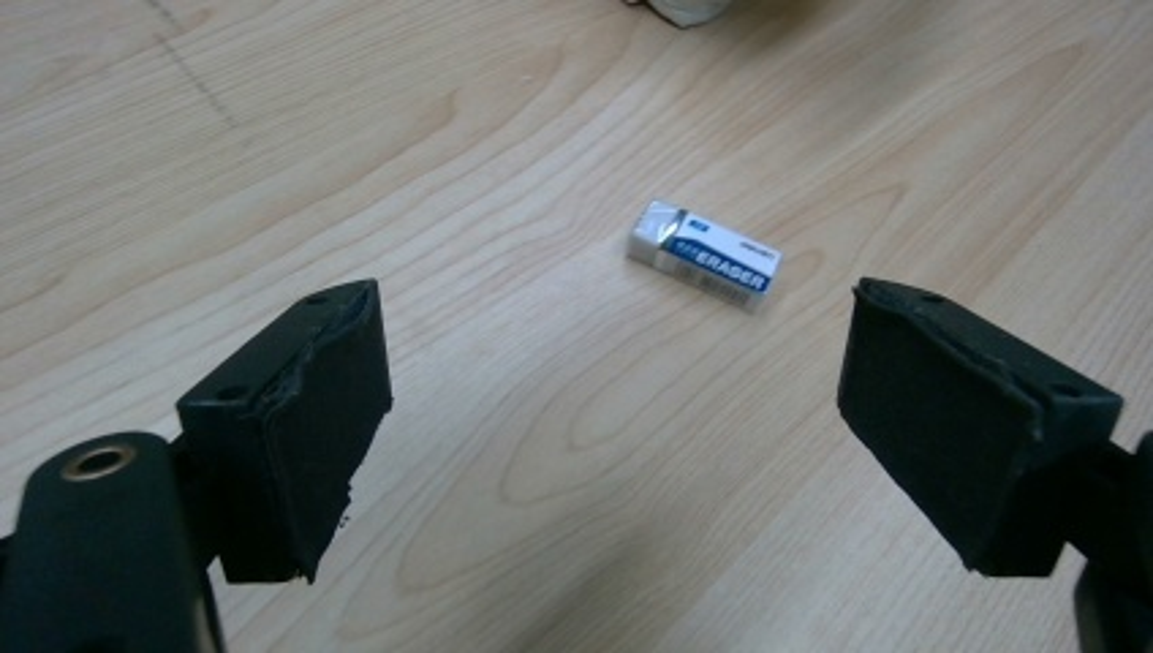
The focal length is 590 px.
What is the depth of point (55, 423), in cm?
14.6
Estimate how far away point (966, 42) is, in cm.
25.9
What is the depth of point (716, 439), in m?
0.157
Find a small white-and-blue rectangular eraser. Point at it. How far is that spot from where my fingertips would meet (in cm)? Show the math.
Where the fingertips would meet: pixel (602, 301), depth ~ 10.8 cm
Small white-and-blue rectangular eraser: pixel (678, 240), depth ~ 17.6 cm
Forward = object depth - fingertip depth = 17.6 - 10.8 = 6.8 cm
Right of the fingertips ~ 2.5 cm
Down from the fingertips ~ -2.1 cm
Total distance = sqrt(forward**2 + right**2 + down**2) = sqrt(6.8**2 + 2.5**2 + (-2.1)**2) = 7.5 cm
